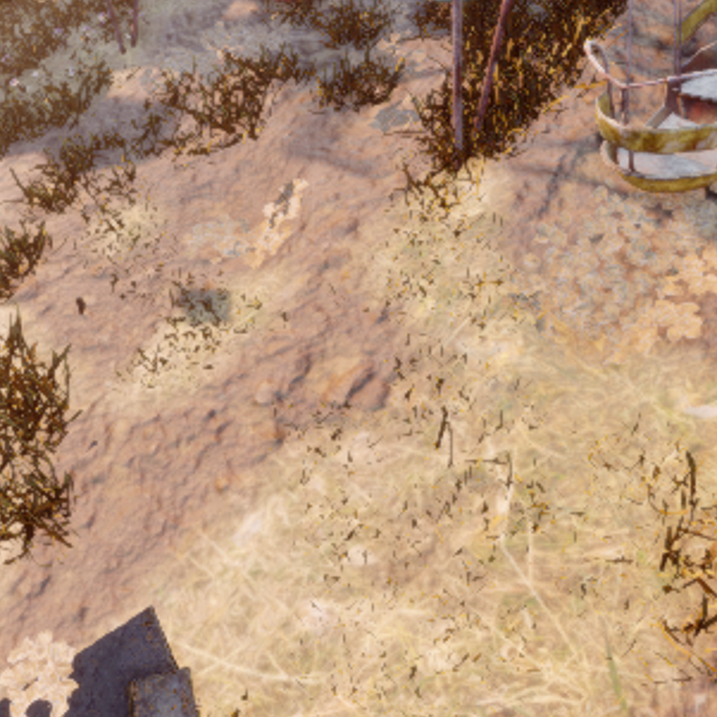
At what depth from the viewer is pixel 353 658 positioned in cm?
479

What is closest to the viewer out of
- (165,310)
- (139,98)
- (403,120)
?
(165,310)

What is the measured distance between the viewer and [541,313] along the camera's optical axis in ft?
20.2

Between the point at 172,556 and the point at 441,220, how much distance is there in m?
3.66

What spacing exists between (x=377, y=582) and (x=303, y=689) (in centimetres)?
79

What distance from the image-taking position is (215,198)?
27.8 feet

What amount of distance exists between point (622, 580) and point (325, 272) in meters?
3.58

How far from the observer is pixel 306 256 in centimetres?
709

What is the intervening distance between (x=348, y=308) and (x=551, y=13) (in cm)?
417

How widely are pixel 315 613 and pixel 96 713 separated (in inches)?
60.8

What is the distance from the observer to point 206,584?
17.5 feet

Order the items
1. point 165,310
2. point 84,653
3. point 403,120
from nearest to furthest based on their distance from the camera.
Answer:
point 84,653
point 165,310
point 403,120

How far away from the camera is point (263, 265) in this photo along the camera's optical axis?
7464mm

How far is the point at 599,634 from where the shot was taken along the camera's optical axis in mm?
4525

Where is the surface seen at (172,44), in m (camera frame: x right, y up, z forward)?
(-2.63, 4.44, 10.42)

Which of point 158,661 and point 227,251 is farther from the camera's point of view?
point 227,251

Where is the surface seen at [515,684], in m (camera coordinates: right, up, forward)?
(0.88, -1.85, 4.48)

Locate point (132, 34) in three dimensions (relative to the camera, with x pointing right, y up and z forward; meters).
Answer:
(-3.25, 4.64, 10.54)

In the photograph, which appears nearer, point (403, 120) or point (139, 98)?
point (403, 120)

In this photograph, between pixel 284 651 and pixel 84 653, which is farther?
pixel 84 653

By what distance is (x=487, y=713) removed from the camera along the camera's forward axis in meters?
4.43

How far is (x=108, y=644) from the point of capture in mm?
5237

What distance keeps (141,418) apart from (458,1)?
14.3ft
